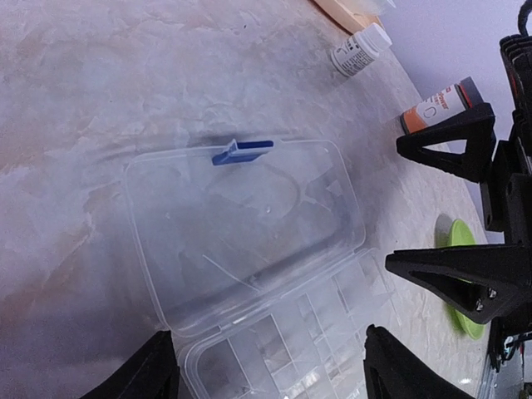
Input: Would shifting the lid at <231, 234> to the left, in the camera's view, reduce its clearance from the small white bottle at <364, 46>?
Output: no
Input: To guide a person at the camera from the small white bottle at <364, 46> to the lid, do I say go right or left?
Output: left
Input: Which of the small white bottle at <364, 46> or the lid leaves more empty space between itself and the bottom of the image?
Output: the small white bottle
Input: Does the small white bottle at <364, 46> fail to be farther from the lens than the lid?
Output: no
